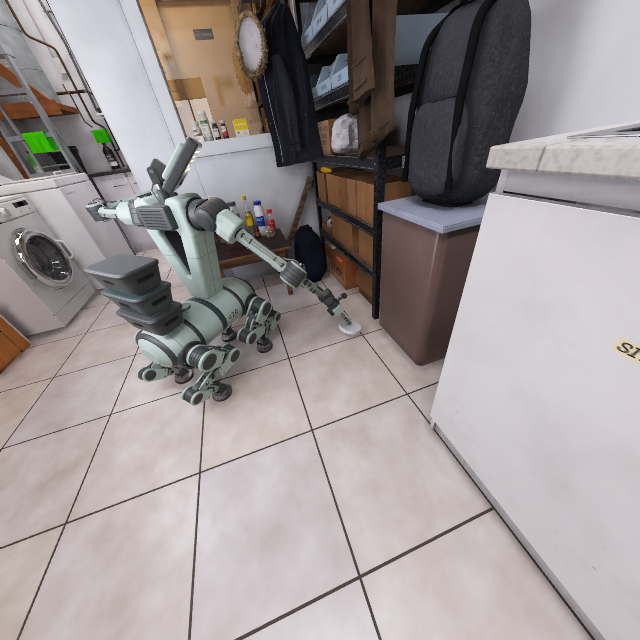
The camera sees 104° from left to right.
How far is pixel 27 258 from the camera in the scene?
5.453 ft

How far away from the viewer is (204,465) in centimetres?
93.8

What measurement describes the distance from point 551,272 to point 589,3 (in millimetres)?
870

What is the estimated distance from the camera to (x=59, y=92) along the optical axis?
258.7cm

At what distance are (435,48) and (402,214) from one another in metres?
0.475

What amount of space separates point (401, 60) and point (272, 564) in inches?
68.35

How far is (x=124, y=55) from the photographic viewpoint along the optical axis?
1.301 metres

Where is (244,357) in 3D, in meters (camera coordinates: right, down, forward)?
(-0.424, 0.211, 1.390)

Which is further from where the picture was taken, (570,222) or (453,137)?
(453,137)

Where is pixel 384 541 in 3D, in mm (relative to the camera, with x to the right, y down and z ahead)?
(185, 635, 709)

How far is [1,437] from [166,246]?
120.2 centimetres

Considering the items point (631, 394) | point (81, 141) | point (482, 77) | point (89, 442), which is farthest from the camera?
point (81, 141)

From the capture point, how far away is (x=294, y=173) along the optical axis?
1.845 meters

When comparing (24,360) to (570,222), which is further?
(24,360)

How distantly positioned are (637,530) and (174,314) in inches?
48.13

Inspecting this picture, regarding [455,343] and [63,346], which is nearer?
[455,343]

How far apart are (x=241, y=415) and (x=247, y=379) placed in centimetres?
20.4

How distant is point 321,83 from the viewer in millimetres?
1355

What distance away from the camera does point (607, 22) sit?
634 mm

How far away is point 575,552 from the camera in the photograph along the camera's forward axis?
0.496 m

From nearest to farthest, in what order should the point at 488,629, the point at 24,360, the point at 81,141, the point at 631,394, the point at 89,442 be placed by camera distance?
1. the point at 631,394
2. the point at 488,629
3. the point at 89,442
4. the point at 24,360
5. the point at 81,141

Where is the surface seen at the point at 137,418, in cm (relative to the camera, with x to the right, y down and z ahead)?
(-84.5, 45.6, 114.4)

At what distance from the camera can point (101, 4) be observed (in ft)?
3.924
